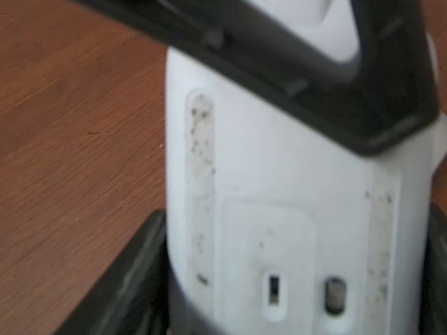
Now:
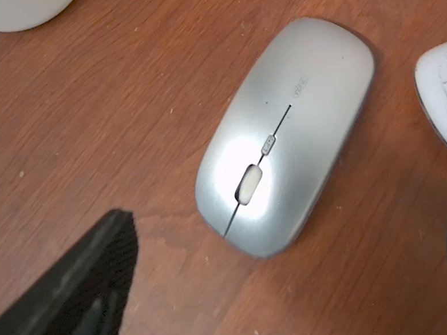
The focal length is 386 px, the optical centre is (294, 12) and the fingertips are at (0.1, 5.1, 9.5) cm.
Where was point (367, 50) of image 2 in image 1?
out of view
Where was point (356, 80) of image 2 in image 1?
[438, 145]
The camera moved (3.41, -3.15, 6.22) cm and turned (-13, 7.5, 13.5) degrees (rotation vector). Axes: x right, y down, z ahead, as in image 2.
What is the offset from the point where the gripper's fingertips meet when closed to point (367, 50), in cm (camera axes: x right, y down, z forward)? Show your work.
In image 1: out of view, so can't triangulate
Depth by eye ≈ 19.9 cm
Right of the camera = (x − centre x) × depth ÷ focal length = (367 − 294) × 19.9 ÷ 386 = 3.8 cm
Down from the camera = (y − centre y) × depth ÷ focal length = (50 − 12) × 19.9 ÷ 386 = 2.0 cm
Offset = (right, down, depth) − fingertips = (3.8, 2.0, 19.9) − (0.1, 5.1, 9.5) = (3.7, -3.1, 10.4) cm
Would the fingertips close on that exact spot? no
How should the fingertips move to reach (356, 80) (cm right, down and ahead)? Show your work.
In image 1: (438, 145)
Lens distortion: small, but non-square pixels can throw off triangulation
Depth by eye ≈ 18.8 cm
Right of the camera ≈ 3.0 cm
Down from the camera ≈ 3.1 cm
Offset = (right, down, depth) − fingertips = (3.0, 3.1, 18.8) − (0.1, 5.1, 9.5) = (2.9, -2.0, 9.3) cm
Would the fingertips close on that exact spot? no
